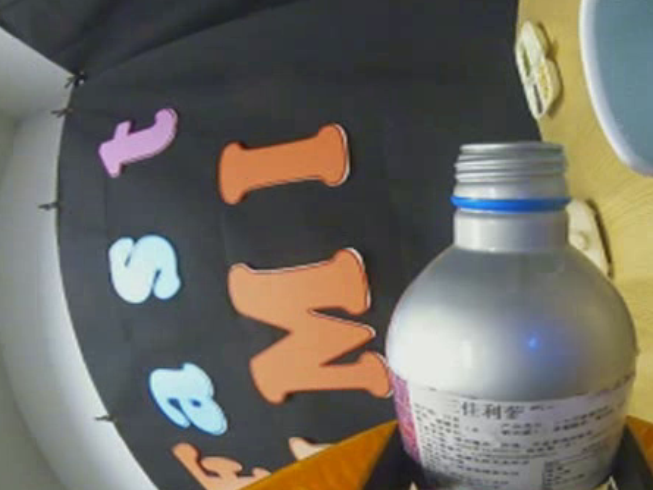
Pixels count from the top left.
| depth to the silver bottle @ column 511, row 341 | 90 mm |
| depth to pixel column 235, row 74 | 1036 mm |
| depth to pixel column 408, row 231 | 911 mm |
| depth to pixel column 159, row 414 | 1106 mm |
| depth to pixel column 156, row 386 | 1105 mm |
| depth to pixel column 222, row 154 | 1048 mm |
